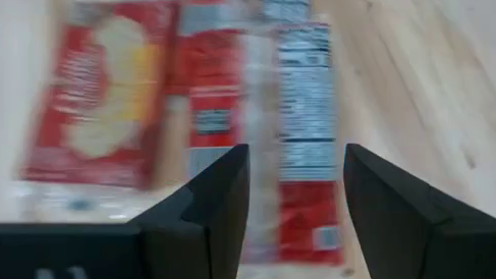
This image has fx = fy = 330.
Placing a thin print of this photo face up on a lightbox and looking down, which side would the popcorn bag seen at (x=92, y=155) appear on: left or right?
=> Left.
If the popcorn bag seen at (x=92, y=155) slid sideways at a constant speed, which way, left or right, would get it out of the photo sooner?
=> Left.
